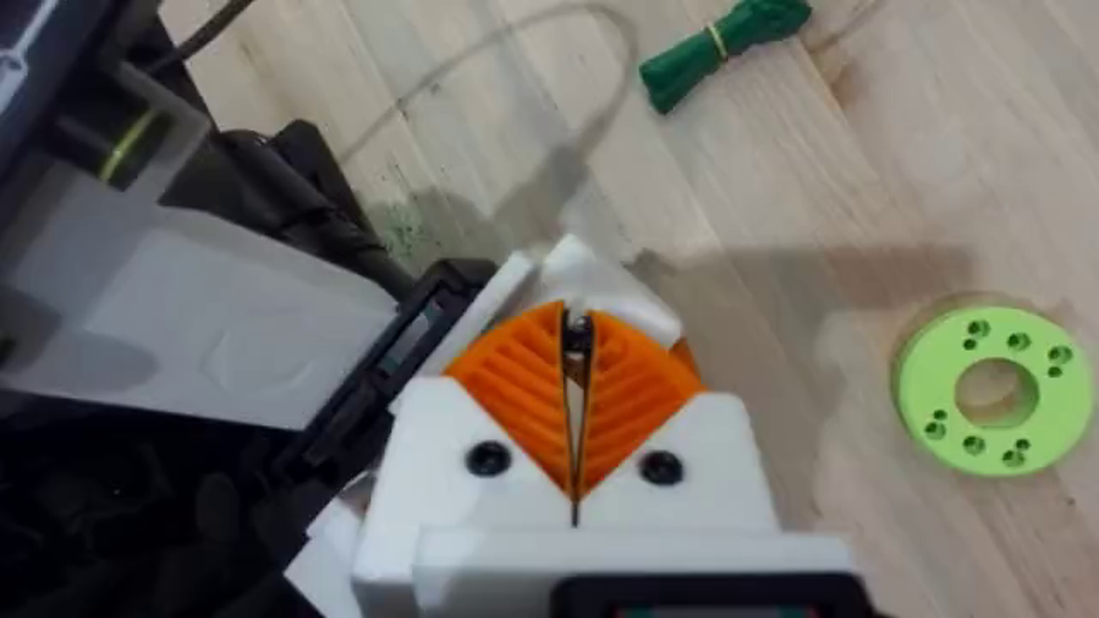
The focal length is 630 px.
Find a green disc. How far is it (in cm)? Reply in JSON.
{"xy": [1005, 447], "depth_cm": 32.2}
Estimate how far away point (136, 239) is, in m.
0.150
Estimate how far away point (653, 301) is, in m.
0.210
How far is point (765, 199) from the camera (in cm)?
36.3
